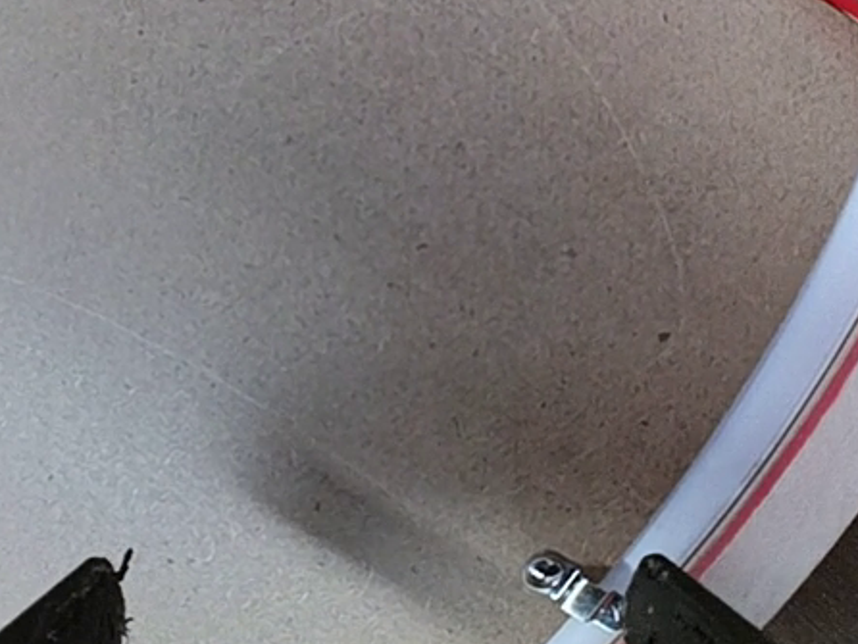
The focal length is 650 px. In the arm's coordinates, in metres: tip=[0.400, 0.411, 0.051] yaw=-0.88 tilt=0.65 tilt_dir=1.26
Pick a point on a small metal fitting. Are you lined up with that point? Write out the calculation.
Small metal fitting: at (555, 577)
Going straight down, the gripper lands at: (424, 560)
Gap right in the image ≈ 0.025 m
Gap up in the image ≈ -0.003 m
Image right, in the arm's axes = (cos(yaw), sin(yaw)) = (cos(-0.88), sin(-0.88)) = (0.637, -0.771)
Image up, in the arm's axes = (-sin(yaw), cos(yaw)) = (0.771, 0.637)
Move = gap right * image right + gap up * image up = 0.025 * (0.637, -0.771) + (-0.003) * (0.771, 0.637) = (0.014, -0.021) m
Goal = tip + move = (0.400, 0.411) + (0.014, -0.021) = (0.414, 0.390) m
Distance to move = sqrt(0.014^2 + (-0.021)^2) = 0.025 m
Lined up (within 0.02 m)? 0.025 >= 0.02, so no
